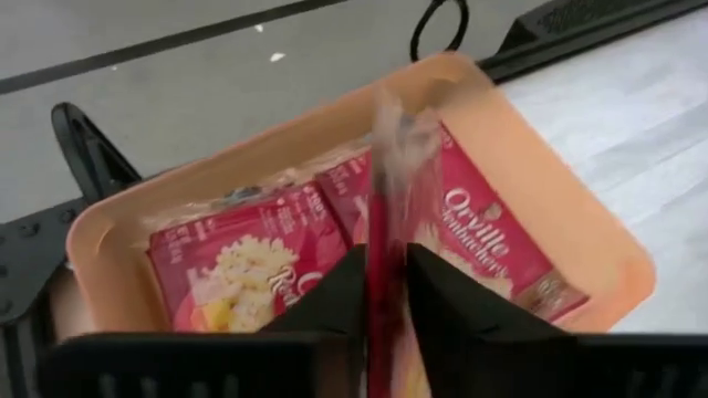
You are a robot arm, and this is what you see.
[request] Kindly provide the distance between point (519, 90) and point (418, 248).
A. 16.1 in
B. 11.2 in
C. 23.3 in
D. 33.5 in
[reply] B
[request] From this vantage point, how far off is point (538, 249)?
A. 8.5 in
B. 5.5 in
C. 3.6 in
[reply] A
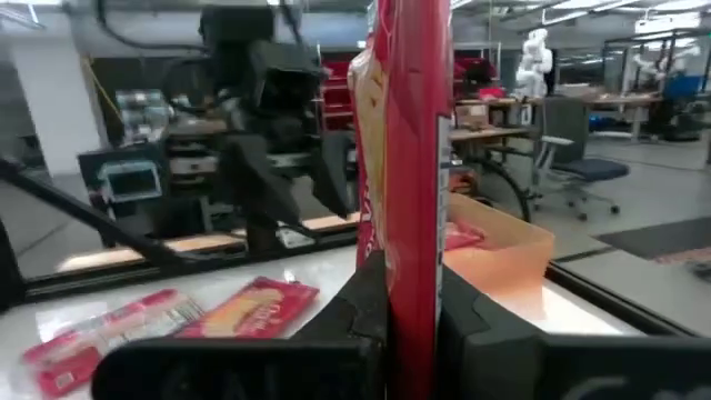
[request] Kindly provide the distance between point (527, 66) and point (576, 72).
A. 25.4 in
B. 95.5 in
C. 49.3 in
D. 184.9 in
[reply] B
[request] From this vantage point, how far off is point (33, 235)?
A. 41.3 in
B. 58.9 in
C. 83.9 in
D. 119.6 in
[reply] D
